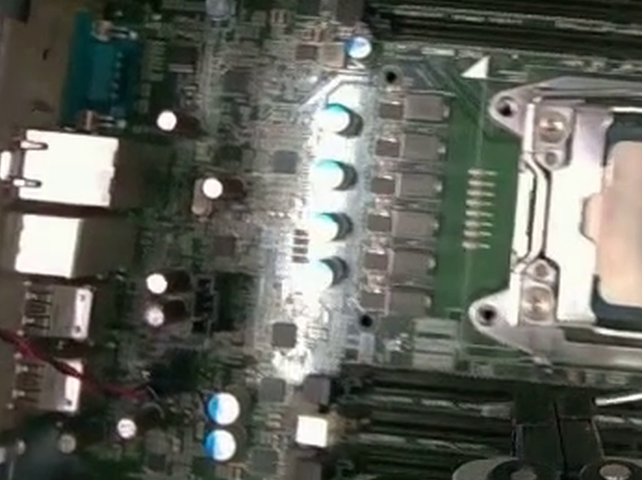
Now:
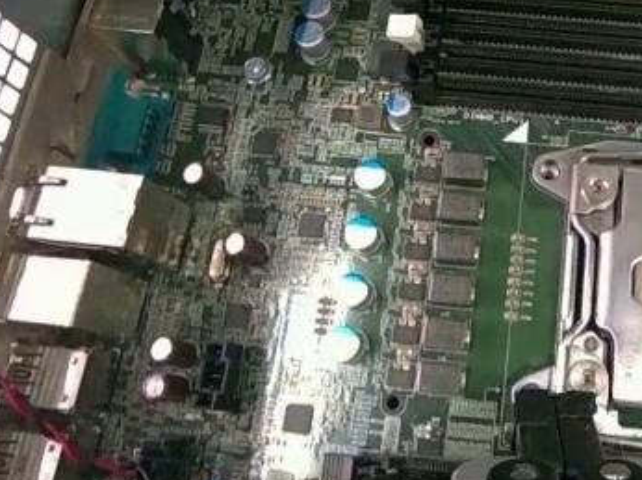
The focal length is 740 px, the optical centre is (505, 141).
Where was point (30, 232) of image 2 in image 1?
[22, 193]
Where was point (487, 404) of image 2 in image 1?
[449, 323]
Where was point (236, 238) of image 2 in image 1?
[213, 183]
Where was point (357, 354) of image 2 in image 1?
[332, 281]
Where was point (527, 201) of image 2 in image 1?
[486, 136]
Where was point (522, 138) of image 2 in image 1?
[481, 73]
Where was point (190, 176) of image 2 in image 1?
[165, 125]
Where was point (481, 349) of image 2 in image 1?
[443, 274]
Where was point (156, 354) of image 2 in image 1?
[153, 288]
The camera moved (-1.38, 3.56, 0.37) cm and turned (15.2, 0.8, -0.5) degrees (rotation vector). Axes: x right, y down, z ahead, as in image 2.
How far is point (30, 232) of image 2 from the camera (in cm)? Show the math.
In image 1: (22, 193)
Lens distortion: too large to triangulate
Depth: about 15.6 cm
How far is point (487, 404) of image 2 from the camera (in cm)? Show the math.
In image 1: (449, 323)
Lens distortion: small
Corrected for the turn = (449, 323) rotated by (-15.2, -0.8, 0.5) degrees = (429, 551)
Disparity in y = 551 - 404 = 147 px
Pixels from centre = 551 - 141 = 410 px
Depth = (focal length * move down - pixels from centre * move ahead) / disparity = (740 * 3.56 - 410 * 0.37) / 147 = (2634.4 - 151.7) / 147 = 2482.7 / 147 = 16.9 cm
